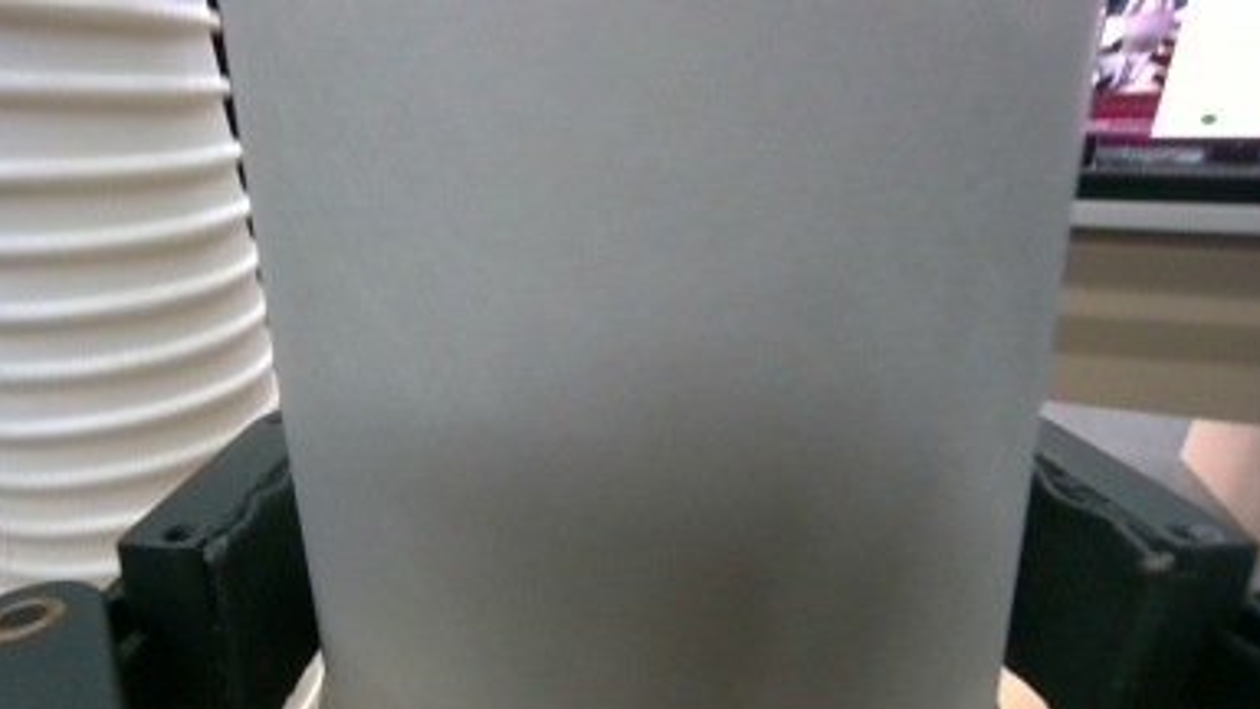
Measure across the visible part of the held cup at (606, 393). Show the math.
Physical size ≈ 6.3 cm
Opposite edges: (283, 393), (1041, 393)
Size in the image = 1041 - 283 = 758 px
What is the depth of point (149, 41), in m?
0.156
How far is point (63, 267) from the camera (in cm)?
15.7
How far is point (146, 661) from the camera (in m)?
0.065
